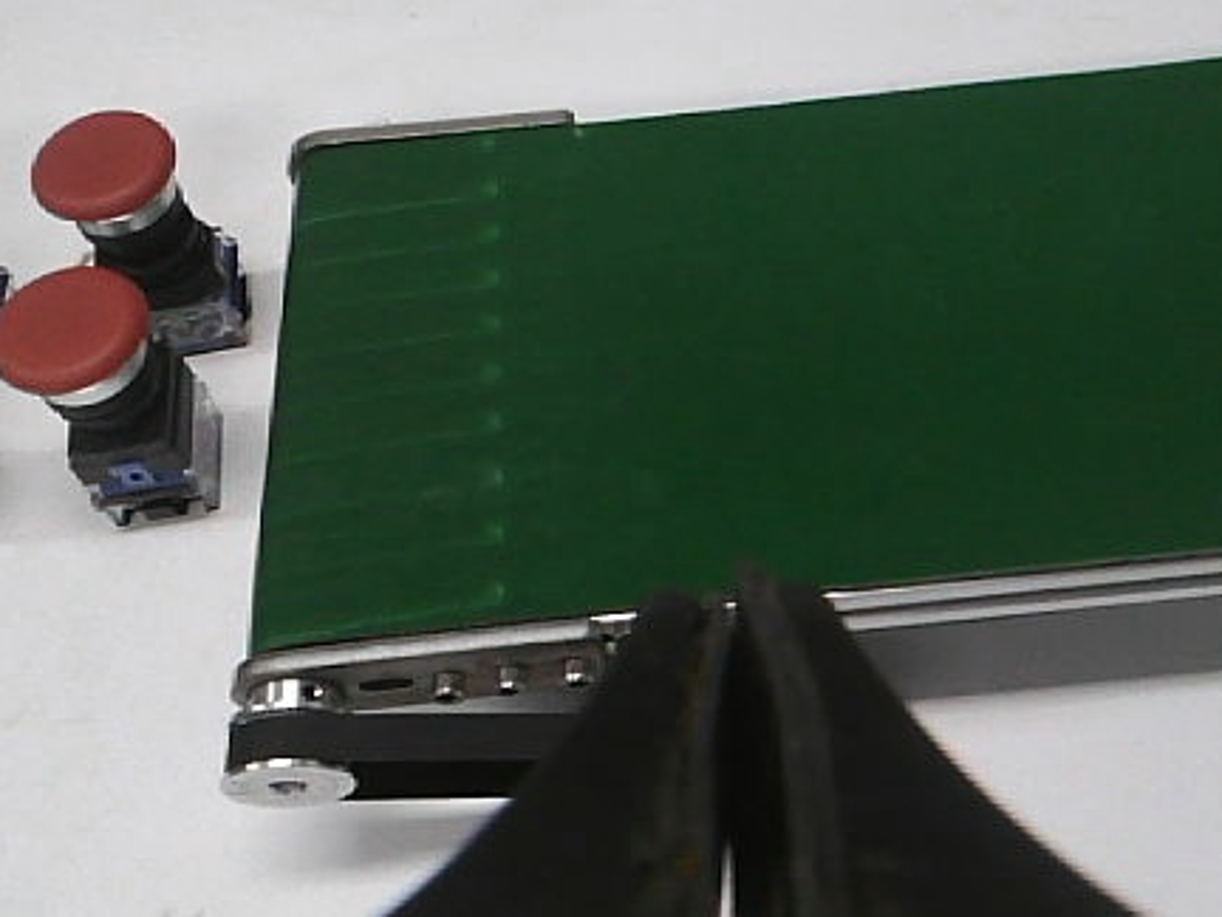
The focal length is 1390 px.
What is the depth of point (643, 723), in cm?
8.7
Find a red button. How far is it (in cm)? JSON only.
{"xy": [103, 168], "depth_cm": 37.8}
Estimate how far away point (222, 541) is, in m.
0.399
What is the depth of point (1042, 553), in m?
0.313
